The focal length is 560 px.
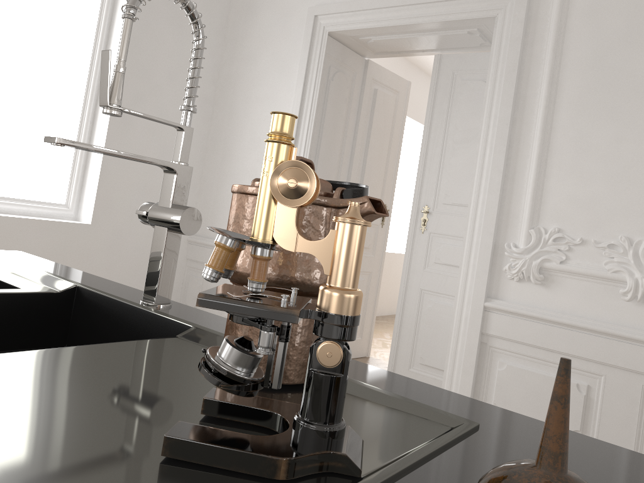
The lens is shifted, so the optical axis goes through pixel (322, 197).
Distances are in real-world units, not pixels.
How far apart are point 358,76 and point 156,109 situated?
1553mm

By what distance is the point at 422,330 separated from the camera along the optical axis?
3.85m

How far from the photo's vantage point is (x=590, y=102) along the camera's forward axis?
2866 millimetres

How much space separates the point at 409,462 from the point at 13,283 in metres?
0.88

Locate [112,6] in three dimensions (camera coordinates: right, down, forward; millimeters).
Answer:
(-1474, -1343, 3920)

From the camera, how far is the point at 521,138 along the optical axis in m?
3.05

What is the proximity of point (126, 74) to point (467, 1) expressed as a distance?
2308 mm

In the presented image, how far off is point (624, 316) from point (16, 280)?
261cm

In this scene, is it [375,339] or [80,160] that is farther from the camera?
[375,339]

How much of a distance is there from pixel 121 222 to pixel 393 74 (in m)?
2.47

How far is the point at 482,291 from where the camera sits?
9.91 ft

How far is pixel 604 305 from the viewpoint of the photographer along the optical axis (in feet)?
8.90

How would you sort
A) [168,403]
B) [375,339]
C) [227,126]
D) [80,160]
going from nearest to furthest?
1. [168,403]
2. [80,160]
3. [227,126]
4. [375,339]

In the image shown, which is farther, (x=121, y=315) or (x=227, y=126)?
(x=227, y=126)

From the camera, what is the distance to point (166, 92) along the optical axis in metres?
4.13

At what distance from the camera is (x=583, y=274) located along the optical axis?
2760 mm

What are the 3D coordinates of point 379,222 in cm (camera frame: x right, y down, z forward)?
(49, 22, 471)

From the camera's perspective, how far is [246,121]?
4.28m

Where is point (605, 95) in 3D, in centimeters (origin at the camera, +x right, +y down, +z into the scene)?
(144, -52, 283)

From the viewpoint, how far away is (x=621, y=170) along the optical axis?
2743mm

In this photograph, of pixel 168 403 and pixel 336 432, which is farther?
pixel 168 403

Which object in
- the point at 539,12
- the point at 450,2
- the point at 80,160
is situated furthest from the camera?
the point at 80,160

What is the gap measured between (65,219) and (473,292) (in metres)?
2.72
